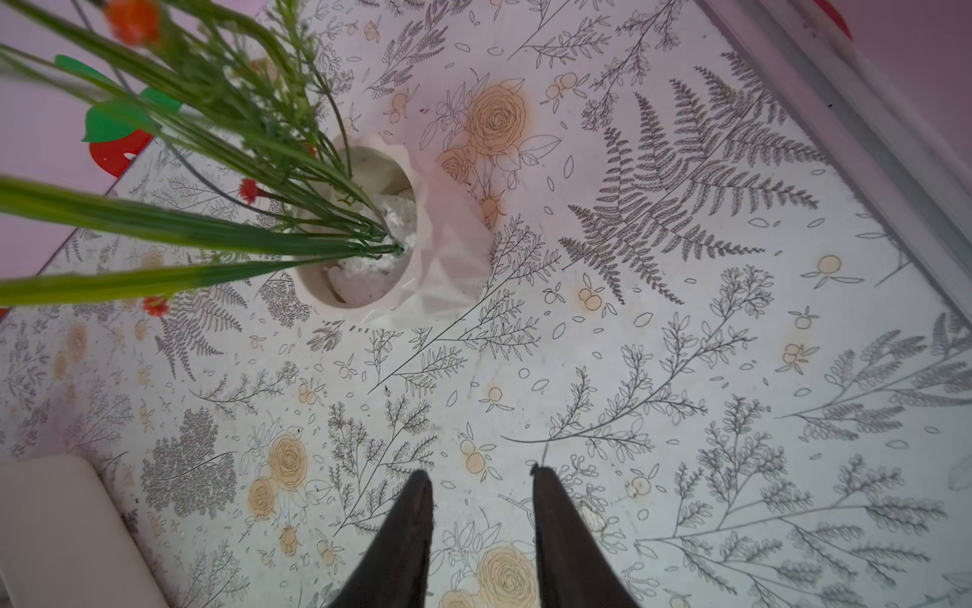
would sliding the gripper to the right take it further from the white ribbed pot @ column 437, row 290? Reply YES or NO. YES
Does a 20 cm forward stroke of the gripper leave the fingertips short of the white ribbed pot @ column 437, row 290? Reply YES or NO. NO
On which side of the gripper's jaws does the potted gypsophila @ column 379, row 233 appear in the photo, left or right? Left
